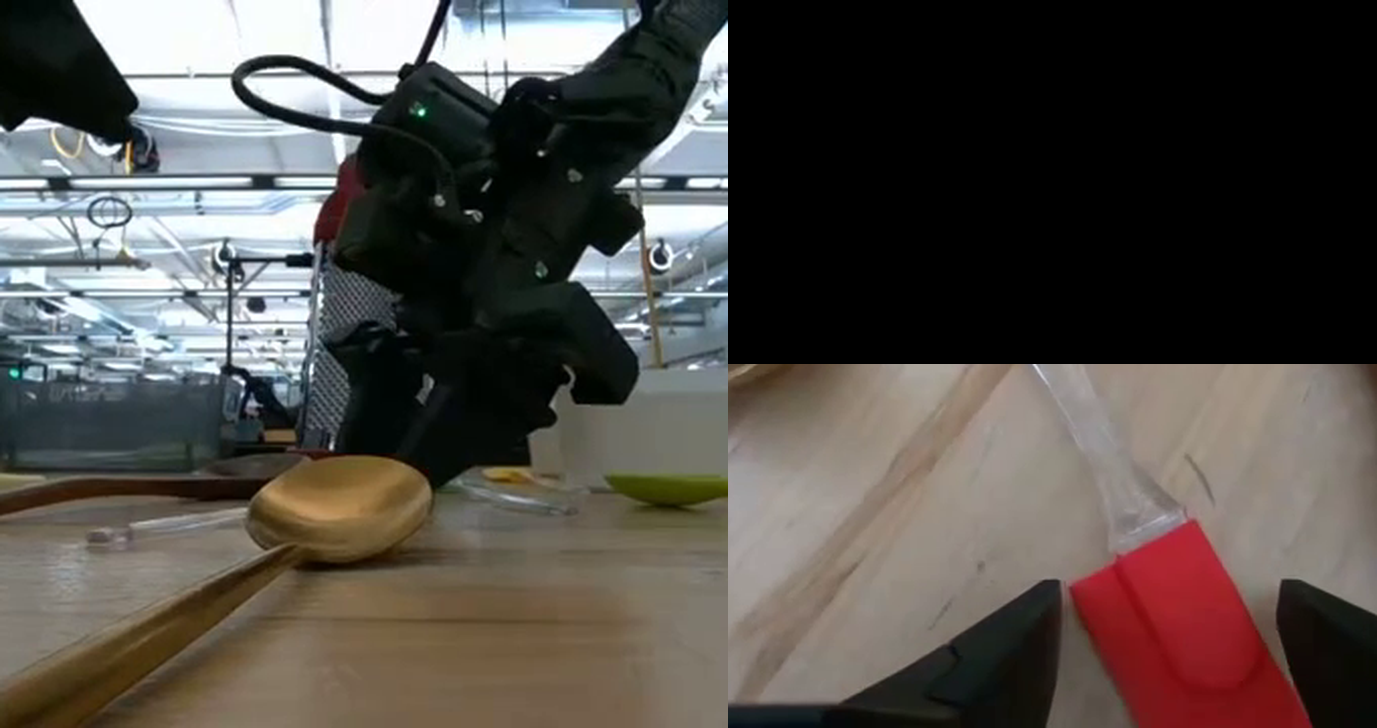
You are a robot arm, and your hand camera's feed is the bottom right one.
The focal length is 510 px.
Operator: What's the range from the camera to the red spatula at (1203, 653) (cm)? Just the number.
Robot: 9.5
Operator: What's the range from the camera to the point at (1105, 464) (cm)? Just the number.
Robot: 10.5
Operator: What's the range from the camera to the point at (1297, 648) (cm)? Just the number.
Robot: 9.2
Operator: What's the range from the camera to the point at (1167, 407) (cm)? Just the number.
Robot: 10.6
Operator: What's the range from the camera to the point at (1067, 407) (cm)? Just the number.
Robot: 10.8
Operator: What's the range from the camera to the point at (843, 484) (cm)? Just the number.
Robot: 10.9
